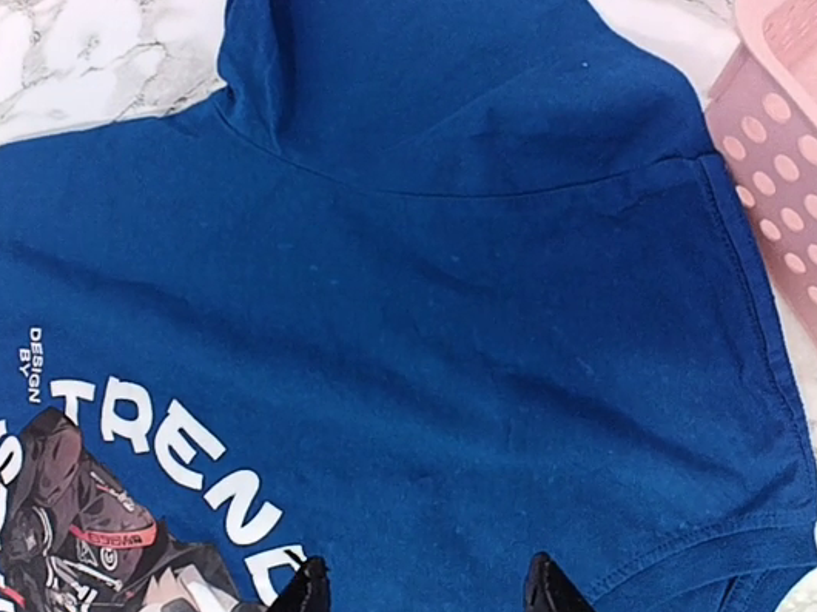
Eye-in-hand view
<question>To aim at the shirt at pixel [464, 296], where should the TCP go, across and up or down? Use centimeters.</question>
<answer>right: 1.5 cm; up: 1.6 cm</answer>
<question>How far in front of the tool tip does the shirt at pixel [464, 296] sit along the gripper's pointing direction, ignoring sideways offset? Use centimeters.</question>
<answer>10.3 cm</answer>
